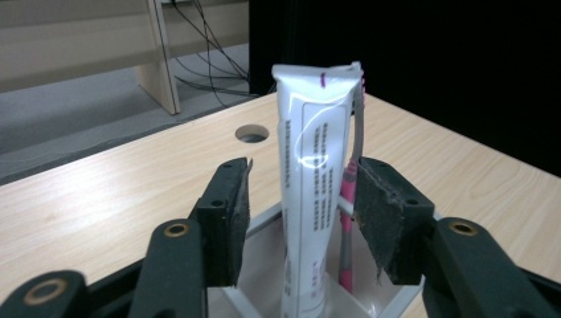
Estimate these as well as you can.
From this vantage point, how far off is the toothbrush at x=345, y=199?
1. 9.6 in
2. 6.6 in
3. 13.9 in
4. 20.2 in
2.
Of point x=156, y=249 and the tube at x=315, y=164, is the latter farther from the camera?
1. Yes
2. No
1.
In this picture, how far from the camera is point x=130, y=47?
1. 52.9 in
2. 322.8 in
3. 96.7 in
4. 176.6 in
1.
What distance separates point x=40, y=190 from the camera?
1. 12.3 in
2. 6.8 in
1.
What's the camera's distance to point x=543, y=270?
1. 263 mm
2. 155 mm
1.
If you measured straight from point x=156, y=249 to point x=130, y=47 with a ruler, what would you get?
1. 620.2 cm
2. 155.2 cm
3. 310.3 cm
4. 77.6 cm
2.
